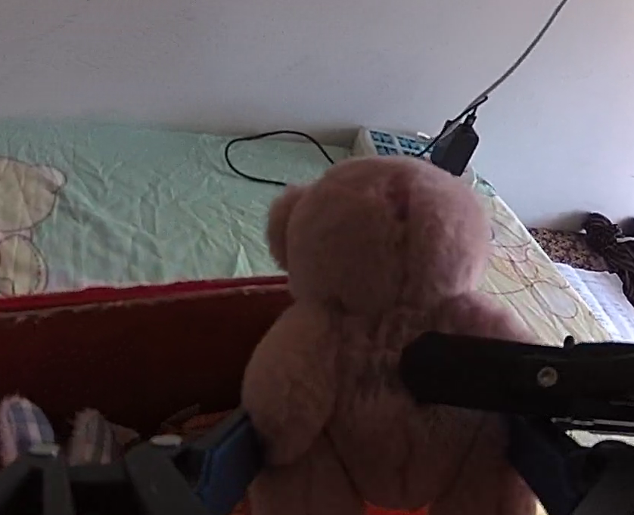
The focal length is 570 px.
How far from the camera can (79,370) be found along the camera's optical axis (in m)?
0.272

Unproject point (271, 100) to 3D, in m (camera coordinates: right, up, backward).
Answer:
(-0.061, 0.197, -0.693)

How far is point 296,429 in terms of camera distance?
13.0 centimetres

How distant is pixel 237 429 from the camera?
0.127 m

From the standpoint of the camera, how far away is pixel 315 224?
14.7 centimetres

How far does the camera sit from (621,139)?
0.978 meters

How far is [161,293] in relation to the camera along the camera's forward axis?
27.2cm

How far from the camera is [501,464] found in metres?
0.126

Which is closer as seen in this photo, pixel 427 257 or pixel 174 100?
pixel 427 257

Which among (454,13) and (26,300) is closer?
(26,300)

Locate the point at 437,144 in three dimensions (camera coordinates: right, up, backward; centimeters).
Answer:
(15.8, 15.2, -72.7)

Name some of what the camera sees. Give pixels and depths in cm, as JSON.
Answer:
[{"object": "sheet", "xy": [136, 185], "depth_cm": 55.6}, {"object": "red cardboard box", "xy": [91, 329], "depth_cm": 25.9}]

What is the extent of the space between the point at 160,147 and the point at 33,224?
0.658 ft

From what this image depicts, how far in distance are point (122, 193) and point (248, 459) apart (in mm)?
463

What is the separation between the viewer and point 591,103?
88.7cm

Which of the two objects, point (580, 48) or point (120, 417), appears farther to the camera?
point (580, 48)

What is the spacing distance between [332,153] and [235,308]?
47.8 cm

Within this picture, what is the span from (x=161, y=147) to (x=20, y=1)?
241 mm
